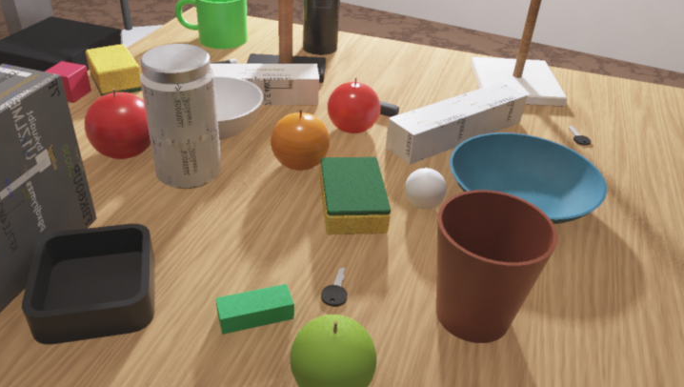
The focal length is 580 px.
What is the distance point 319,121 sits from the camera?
64.8 centimetres

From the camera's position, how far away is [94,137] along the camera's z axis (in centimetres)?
62.6

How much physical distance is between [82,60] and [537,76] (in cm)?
214.5

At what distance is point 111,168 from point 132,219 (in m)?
0.102

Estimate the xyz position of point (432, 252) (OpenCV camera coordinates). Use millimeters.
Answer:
(87, 57, 568)

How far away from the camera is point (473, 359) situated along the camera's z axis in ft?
1.537

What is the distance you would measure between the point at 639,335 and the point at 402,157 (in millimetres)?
308

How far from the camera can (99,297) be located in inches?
19.39

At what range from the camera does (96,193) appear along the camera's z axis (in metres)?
0.613

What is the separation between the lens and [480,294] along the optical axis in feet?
1.439

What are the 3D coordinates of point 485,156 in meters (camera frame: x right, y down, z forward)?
(0.166, -0.043, 0.682)

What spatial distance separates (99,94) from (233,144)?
23.2cm

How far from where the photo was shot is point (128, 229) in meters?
0.523

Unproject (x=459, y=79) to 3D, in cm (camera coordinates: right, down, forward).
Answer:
(17.6, -17.1, 88.2)

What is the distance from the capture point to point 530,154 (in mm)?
686

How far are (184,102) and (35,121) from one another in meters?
0.138

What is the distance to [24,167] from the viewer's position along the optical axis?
1.531 feet

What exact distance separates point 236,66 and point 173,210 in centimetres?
27.3
